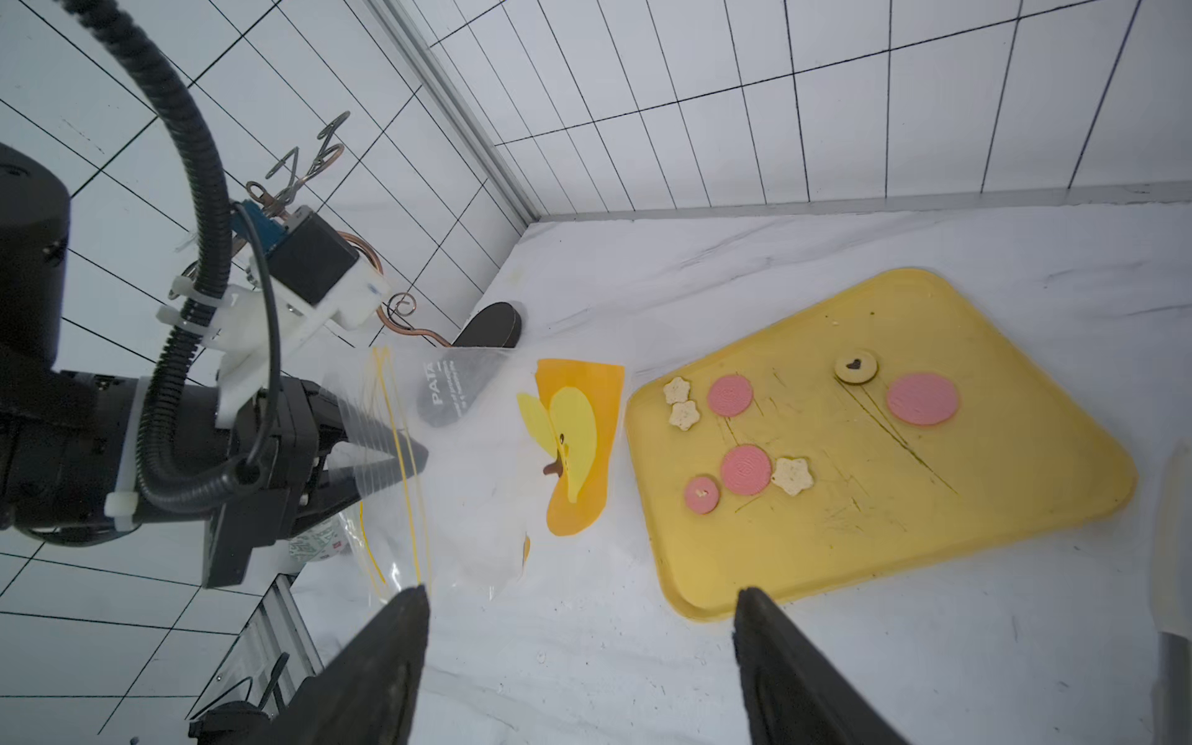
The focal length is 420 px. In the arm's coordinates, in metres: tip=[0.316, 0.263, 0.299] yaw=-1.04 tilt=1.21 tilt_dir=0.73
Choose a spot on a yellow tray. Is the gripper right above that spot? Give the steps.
Yellow tray: at (904, 516)
Spot straight below the gripper: (778, 704)
Error right in the picture ~ 0.115 m
Error up in the picture ~ 0.099 m
Picture right, in the arm's axes = (cos(yaw), sin(yaw)) = (cos(-1.04), sin(-1.04)) = (0.506, -0.862)
Picture up, in the arm's axes = (-sin(yaw), cos(yaw)) = (0.862, 0.506)
Move = error right * picture right + error up * picture up = 0.115 * (0.506, -0.862) + 0.099 * (0.862, 0.506) = (0.144, -0.049) m
Goal = tip + move = (0.316, 0.263) + (0.144, -0.049) = (0.460, 0.214) m
Distance to move = sqrt(0.144**2 + (-0.049)**2) = 0.152 m
Lined up (within 0.02 m)? 0.152 >= 0.02, so no
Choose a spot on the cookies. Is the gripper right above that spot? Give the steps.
Cookies: at (747, 469)
Spot straight below the gripper: (778, 704)
Error right in the picture ~ 0.019 m (measured parallel to the ground, though from here the point appears left of the landing spot)
Error up in the picture ~ 0.155 m
Picture right, in the arm's axes = (cos(yaw), sin(yaw)) = (cos(-1.04), sin(-1.04)) = (0.506, -0.862)
Picture up, in the arm's axes = (-sin(yaw), cos(yaw)) = (0.862, 0.506)
Move = error right * picture right + error up * picture up = 0.019 * (0.506, -0.862) + 0.155 * (0.862, 0.506) = (0.143, 0.062) m
Goal = tip + move = (0.316, 0.263) + (0.143, 0.062) = (0.459, 0.325) m
Distance to move = sqrt(0.143**2 + 0.062**2) = 0.156 m
Lined up (within 0.02 m)? 0.156 >= 0.02, so no
